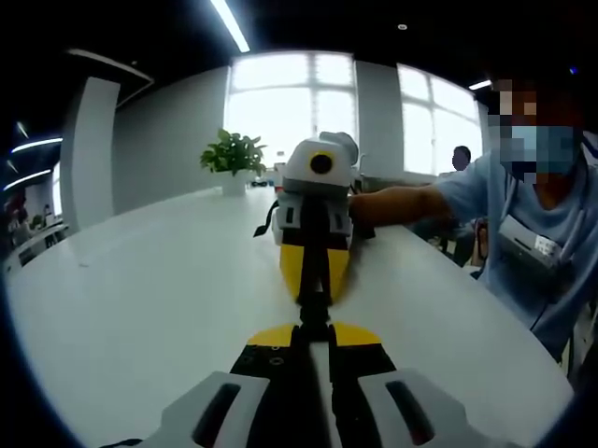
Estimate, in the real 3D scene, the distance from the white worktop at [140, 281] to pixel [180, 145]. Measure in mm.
2862 millimeters
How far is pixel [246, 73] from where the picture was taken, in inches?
78.8 inches
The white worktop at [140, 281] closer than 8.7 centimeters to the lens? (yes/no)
No
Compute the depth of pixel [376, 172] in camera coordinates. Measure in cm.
238.7 centimeters
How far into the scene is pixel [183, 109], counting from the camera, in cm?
201.0 centimeters
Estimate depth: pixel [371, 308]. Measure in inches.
5.9 inches
